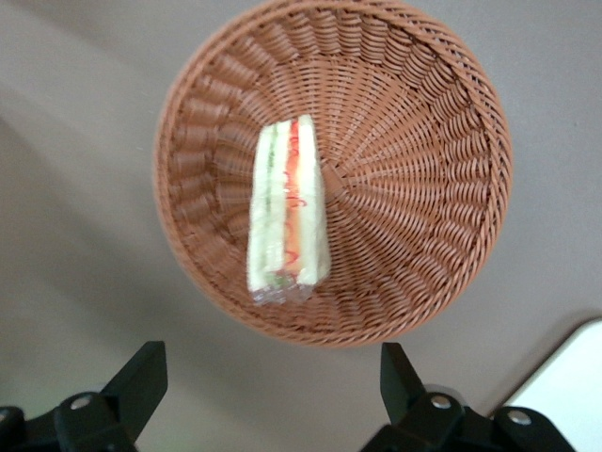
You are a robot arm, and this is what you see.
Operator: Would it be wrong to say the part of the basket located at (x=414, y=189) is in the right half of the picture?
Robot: No.
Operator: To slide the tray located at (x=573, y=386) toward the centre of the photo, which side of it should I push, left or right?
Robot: Right.
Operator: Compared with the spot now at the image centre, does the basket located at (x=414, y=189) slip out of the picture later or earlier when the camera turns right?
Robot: Later.
